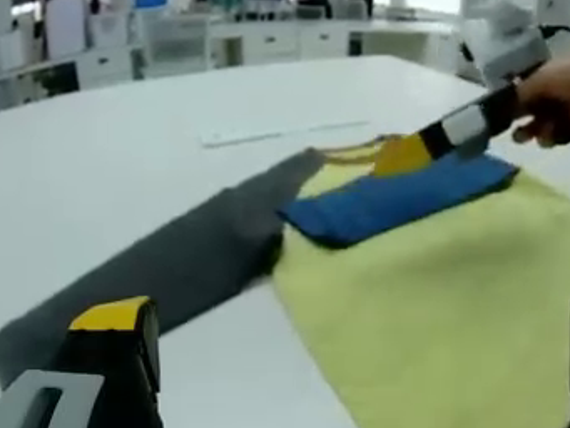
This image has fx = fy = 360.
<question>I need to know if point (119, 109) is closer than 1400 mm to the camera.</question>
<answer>yes</answer>
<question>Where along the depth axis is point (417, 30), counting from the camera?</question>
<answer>261.4 cm</answer>
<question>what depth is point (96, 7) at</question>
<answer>353.6 cm</answer>
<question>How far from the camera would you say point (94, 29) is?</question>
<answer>191.9 cm</answer>
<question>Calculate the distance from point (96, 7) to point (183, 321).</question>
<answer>483.4 cm</answer>
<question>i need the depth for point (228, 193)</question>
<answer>41.0 cm</answer>
